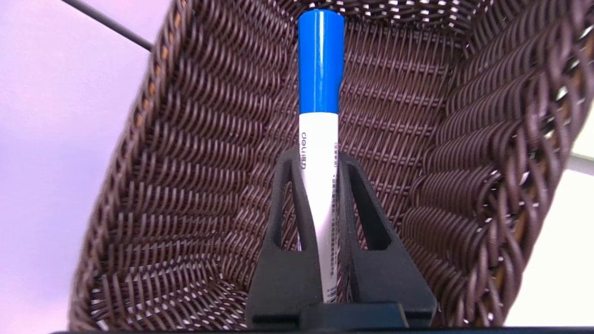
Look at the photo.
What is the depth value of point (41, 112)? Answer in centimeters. Depth: 14.4 cm.
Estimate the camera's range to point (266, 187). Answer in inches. Around 9.8 in.
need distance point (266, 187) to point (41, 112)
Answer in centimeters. 15.0 cm or so.
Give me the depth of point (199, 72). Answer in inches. About 7.5 in.
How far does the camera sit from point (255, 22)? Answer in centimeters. Approximately 21.5 cm.
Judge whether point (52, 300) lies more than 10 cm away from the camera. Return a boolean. True
